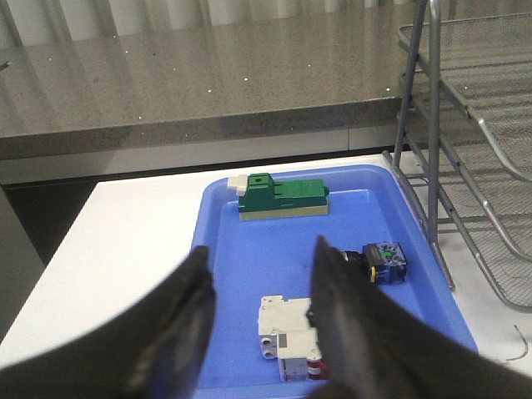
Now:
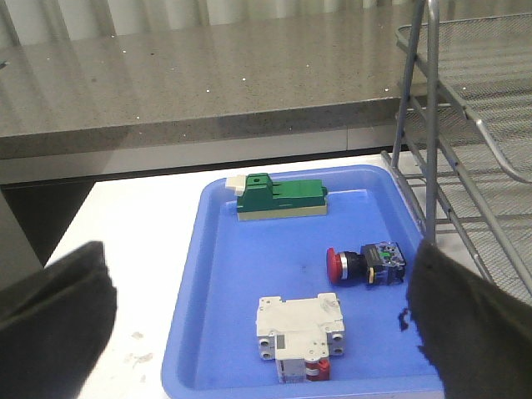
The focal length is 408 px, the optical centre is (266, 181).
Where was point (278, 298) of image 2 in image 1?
[280, 297]
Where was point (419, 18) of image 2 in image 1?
[421, 18]
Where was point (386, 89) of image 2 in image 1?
[387, 89]
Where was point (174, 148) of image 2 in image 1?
[176, 148]
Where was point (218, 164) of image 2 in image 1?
[220, 164]
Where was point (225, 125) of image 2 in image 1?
[227, 125]
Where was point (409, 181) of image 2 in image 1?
[410, 181]
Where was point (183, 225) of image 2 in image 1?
[185, 225]
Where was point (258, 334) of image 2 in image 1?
[260, 333]
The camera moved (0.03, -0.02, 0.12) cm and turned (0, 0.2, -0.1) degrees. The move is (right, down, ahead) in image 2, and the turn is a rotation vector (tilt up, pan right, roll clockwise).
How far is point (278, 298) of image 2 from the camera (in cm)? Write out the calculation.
Match in image 1: (280, 297)
Lens distortion: small
Without the rotation = (280, 297) rotated by (0, -0.2, 0.1) degrees = (278, 297)
Parallax in y = 297 − 298 = -1 px, too small to triangulate
Estimated depth ≈ 38.1 cm
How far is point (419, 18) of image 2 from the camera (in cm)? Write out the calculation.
Match in image 1: (421, 18)
Lens distortion: small
Without the rotation = (421, 18) rotated by (0, -0.2, 0.1) degrees = (420, 18)
Parallax in x = 420 − 419 = 1 px, too small to triangulate
Estimated depth ≈ 41.6 cm
